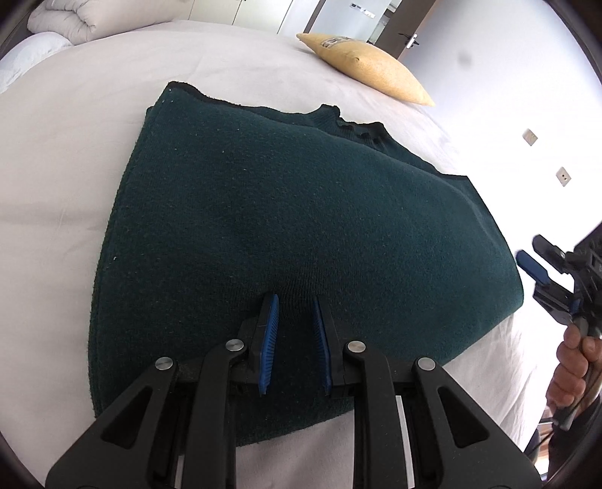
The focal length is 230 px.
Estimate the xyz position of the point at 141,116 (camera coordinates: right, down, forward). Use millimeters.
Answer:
(-160, -135, 178)

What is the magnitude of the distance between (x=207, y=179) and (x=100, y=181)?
0.297 ft

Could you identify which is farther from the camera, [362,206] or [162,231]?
[362,206]

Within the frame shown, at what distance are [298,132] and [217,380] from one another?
0.201 meters

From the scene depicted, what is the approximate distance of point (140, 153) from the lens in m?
0.137

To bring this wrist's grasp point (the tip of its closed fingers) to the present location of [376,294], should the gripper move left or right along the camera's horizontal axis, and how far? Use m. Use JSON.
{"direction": "right", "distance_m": 0.056}

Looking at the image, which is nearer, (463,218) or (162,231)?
(162,231)

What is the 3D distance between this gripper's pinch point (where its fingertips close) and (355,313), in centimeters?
4.1

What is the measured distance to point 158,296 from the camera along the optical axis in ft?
0.355

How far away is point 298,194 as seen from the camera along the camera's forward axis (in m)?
0.163

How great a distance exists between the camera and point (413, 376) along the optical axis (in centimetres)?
6.4

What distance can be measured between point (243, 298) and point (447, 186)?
12.33 inches

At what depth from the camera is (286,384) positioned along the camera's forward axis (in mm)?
108

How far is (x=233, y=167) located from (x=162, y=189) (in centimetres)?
5.4

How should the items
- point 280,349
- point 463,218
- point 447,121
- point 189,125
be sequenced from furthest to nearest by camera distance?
point 447,121 > point 463,218 > point 189,125 > point 280,349

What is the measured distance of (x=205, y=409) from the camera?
49 mm

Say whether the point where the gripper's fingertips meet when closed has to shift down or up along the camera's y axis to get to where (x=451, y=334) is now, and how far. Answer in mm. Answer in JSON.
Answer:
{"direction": "down", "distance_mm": 44}

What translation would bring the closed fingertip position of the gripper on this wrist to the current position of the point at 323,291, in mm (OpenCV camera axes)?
(18, -6, 10)

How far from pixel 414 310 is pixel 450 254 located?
0.095 meters

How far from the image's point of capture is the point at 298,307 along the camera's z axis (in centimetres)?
13.3

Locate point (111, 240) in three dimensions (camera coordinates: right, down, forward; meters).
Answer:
(-0.110, -0.002, 0.109)

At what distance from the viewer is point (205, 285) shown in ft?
0.400

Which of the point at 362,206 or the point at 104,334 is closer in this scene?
the point at 104,334

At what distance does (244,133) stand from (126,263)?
5.37 inches

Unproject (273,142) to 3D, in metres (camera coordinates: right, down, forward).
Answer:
(-0.017, -0.084, 0.179)

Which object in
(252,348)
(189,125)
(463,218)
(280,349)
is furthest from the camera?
(463,218)

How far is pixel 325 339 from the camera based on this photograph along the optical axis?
0.294ft
